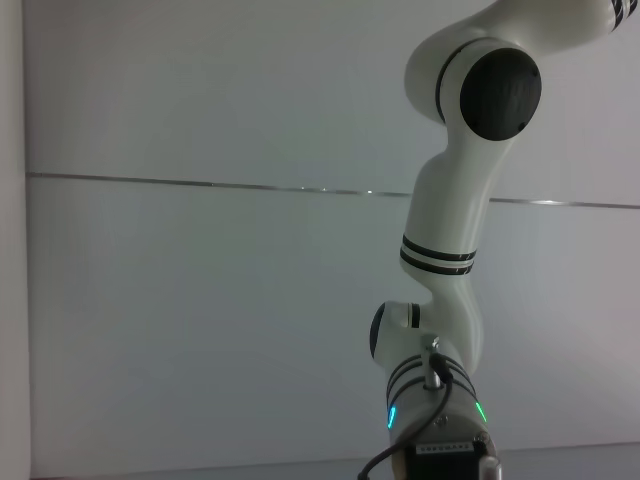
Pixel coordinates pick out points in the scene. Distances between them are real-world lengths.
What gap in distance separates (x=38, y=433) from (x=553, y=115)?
81.3 centimetres

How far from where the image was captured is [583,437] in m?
1.010

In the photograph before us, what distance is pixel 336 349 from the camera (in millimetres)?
869

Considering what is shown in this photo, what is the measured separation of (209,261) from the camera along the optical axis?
796 millimetres

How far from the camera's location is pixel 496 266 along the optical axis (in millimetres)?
890

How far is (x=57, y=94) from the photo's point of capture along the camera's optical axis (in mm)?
701

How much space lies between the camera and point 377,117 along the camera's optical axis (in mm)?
794

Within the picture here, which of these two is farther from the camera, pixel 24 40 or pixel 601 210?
pixel 601 210

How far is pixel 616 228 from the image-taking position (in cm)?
91.6

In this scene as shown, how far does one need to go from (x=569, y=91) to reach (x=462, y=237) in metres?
0.453

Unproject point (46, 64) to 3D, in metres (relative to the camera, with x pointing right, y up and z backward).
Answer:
(-0.316, 0.200, -0.689)

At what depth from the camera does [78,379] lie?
79.6 cm

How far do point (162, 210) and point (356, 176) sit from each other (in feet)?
0.838

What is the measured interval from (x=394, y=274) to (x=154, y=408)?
37.8cm

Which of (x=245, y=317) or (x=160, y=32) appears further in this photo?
(x=245, y=317)

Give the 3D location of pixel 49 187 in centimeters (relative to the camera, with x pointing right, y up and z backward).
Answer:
(-33.1, 6.5, -73.0)

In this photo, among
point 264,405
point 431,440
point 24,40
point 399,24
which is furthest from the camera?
point 264,405
